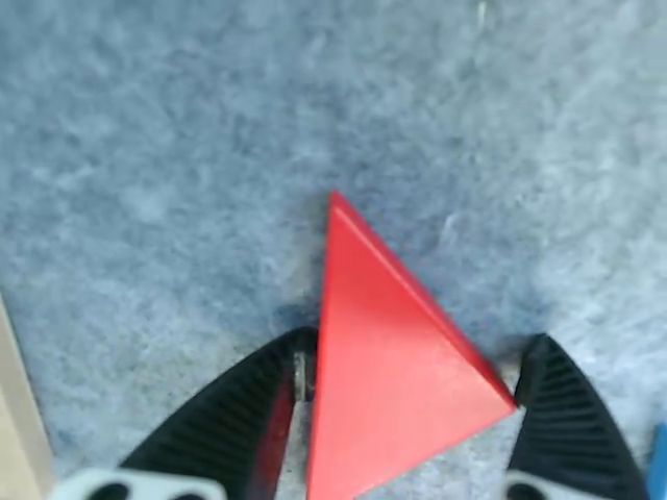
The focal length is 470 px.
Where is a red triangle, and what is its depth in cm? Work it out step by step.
Pixel: (406, 390)
Edges: (319, 346), (482, 359)
Size in the image = sqrt((482 - 319)^2 + (359 - 346)^2) = 164 px
True size: about 3.8 cm
Distance = focal length * true size / size in the image = 470 * 3.8 / 164 = 10.9 cm
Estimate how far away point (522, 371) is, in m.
0.106
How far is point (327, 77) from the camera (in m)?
0.090
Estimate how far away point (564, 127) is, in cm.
9.3
